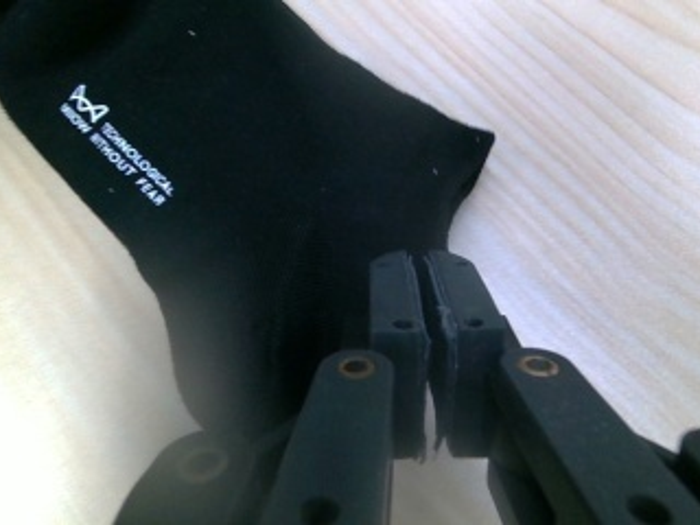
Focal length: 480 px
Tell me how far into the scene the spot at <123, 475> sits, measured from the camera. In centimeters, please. 12.2 centimeters.
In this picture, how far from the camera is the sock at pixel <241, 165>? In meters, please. About 0.125 meters.
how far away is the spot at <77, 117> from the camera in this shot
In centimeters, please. 13.8 centimeters.
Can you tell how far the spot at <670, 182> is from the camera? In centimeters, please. Somewhere near 13.2 centimeters.
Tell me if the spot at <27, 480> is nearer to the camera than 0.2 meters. Yes.
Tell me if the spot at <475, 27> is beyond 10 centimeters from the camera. Yes.
